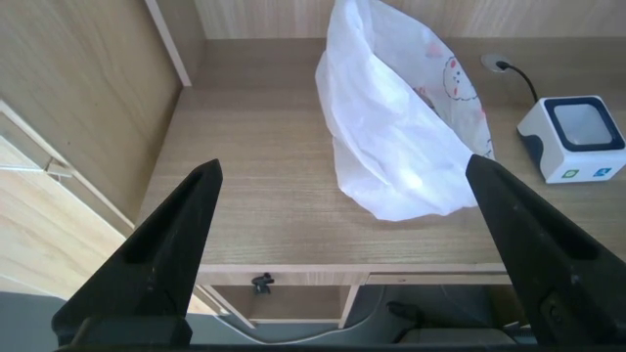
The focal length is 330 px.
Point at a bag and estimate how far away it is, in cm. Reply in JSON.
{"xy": [405, 148], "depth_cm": 38.3}
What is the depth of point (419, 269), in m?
0.406
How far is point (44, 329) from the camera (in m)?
1.064
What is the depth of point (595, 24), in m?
0.619
